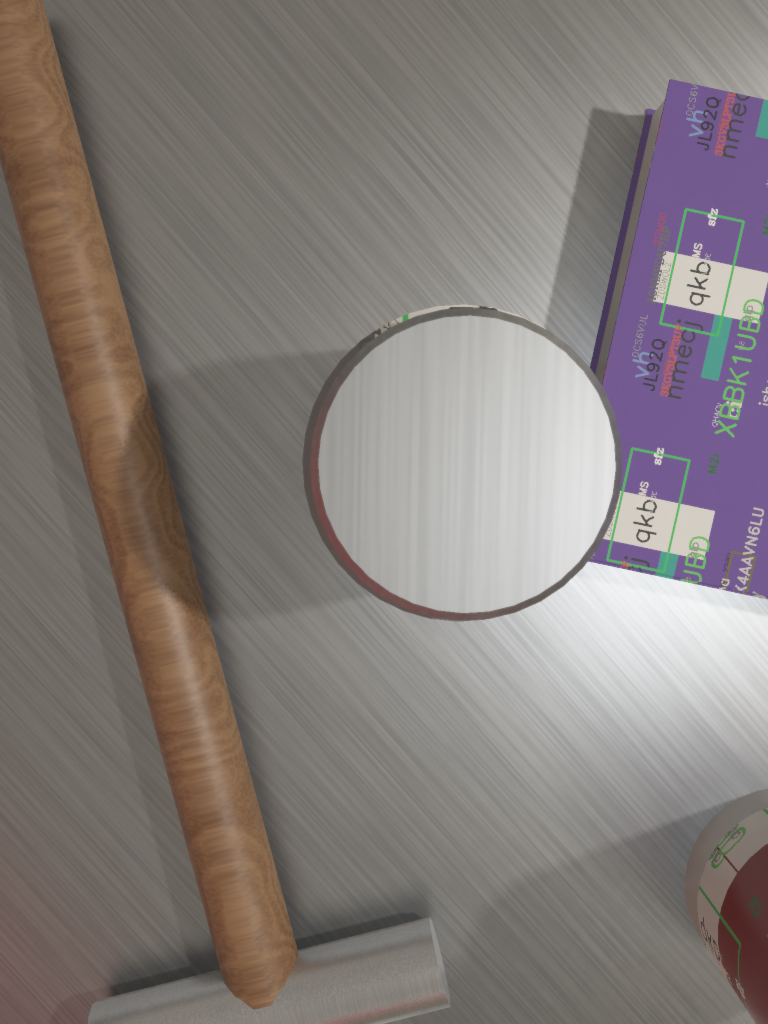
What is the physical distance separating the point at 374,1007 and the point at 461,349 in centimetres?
20.9

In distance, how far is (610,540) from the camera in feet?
1.07

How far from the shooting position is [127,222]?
0.35 m

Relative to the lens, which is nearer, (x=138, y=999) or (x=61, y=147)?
(x=61, y=147)

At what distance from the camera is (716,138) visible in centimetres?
31.8

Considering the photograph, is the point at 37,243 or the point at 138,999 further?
the point at 138,999

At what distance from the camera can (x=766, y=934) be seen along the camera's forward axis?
0.29m

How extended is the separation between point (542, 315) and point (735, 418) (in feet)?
0.23

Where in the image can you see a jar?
(462, 463)

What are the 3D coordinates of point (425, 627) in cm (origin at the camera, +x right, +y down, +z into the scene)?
(1.3, 3.7, 35.5)

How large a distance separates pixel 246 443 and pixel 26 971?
0.615ft

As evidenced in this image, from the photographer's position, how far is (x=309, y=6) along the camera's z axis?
1.129 feet

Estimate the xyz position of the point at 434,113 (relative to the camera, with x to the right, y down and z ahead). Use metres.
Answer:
(0.016, -0.125, 0.346)

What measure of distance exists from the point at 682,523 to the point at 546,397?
0.10 meters

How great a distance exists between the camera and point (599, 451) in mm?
243

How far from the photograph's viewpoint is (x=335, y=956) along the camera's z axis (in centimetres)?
34.2

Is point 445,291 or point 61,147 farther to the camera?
point 445,291

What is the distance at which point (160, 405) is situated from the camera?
351 millimetres
